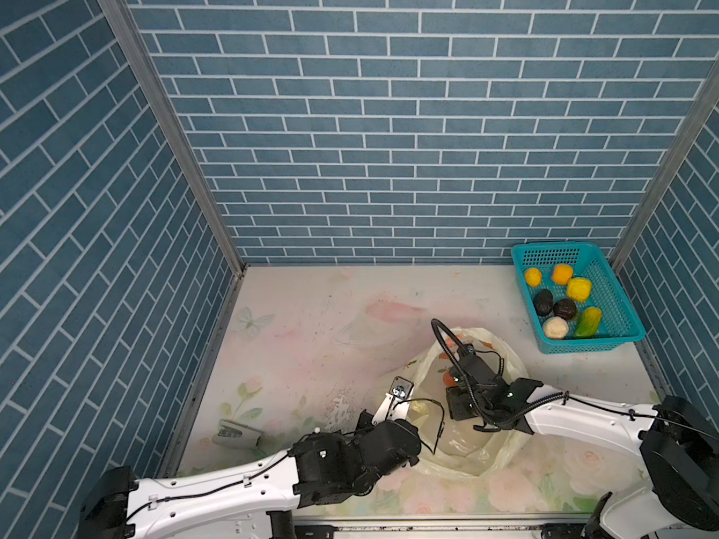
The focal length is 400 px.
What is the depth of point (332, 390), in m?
0.970
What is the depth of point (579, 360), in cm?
102.7
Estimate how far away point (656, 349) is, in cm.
108.8
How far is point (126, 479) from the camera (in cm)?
44.0
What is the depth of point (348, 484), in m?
0.537
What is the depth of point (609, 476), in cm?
85.1
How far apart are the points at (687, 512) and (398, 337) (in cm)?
73.1
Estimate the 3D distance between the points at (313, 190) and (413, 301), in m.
0.414
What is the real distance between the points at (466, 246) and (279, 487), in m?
0.912
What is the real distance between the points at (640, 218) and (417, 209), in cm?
62.8
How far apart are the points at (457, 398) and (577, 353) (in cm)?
42.1
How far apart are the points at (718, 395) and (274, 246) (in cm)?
121.4
